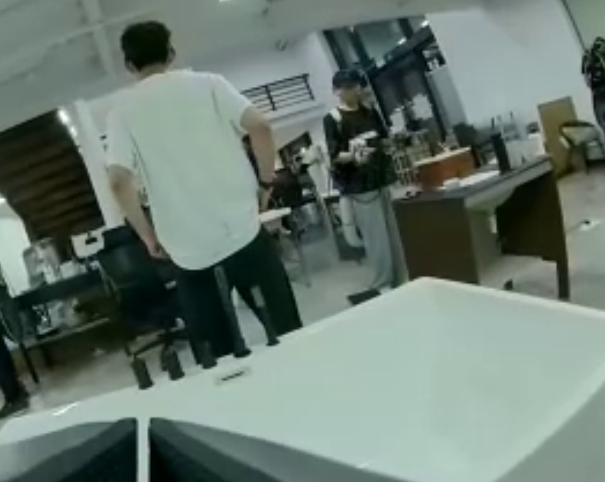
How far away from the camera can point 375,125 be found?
2.617 metres

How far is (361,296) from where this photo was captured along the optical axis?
2.154 m

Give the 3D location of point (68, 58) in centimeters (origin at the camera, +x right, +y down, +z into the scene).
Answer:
(-208.0, -185.1, 261.9)

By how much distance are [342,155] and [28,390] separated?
3.252 m

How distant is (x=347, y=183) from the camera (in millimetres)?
2582

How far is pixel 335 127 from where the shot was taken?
254.2cm

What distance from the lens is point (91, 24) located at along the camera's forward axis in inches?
82.77

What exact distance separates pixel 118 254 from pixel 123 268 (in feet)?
0.447

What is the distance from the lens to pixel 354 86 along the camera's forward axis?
2478 millimetres

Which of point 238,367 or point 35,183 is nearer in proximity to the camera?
point 238,367

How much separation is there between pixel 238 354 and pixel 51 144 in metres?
3.944

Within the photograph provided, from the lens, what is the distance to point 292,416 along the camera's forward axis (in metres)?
0.779

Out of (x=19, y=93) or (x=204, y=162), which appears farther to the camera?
(x=19, y=93)

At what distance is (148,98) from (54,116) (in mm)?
3237

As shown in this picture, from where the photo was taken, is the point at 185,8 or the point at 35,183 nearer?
the point at 185,8

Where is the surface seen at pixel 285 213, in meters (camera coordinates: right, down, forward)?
(-0.163, -0.271, 3.547)

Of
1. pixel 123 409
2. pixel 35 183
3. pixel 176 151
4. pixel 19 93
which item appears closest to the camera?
pixel 123 409

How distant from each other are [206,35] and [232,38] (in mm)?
286

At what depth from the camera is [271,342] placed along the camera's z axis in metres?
1.056

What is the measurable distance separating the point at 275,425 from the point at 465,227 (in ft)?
3.944

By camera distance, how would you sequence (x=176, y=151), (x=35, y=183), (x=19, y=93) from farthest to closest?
1. (x=35, y=183)
2. (x=19, y=93)
3. (x=176, y=151)

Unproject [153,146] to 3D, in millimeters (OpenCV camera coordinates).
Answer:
(-479, -330, 1086)

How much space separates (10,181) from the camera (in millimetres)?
3332
